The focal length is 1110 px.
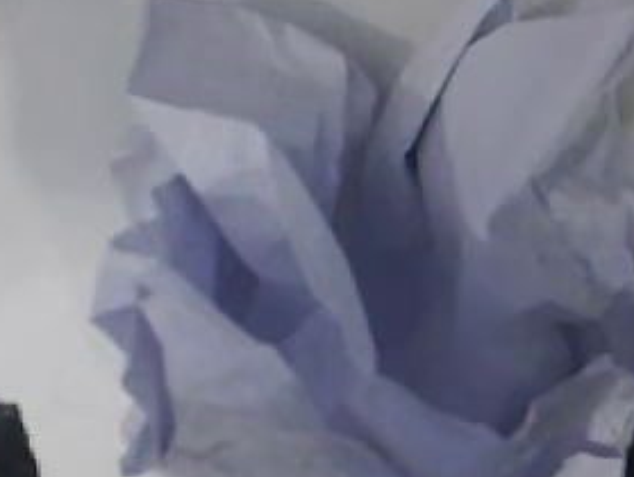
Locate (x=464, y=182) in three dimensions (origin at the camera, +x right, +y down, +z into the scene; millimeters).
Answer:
(21, -8, 159)

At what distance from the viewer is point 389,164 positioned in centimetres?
17.2

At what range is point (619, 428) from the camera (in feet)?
0.508

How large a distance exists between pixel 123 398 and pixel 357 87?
0.220ft

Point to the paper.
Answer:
[412,375]

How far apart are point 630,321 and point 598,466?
0.021 meters

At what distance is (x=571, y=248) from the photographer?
160 mm

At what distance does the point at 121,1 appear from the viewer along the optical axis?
0.610 feet

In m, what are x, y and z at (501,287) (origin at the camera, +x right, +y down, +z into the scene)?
(0.026, 0.007, 0.158)

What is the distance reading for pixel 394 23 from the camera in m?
0.185

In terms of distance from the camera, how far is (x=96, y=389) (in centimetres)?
19.4

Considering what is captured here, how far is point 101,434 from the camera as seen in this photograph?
0.195 meters

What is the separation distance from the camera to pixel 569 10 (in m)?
0.179
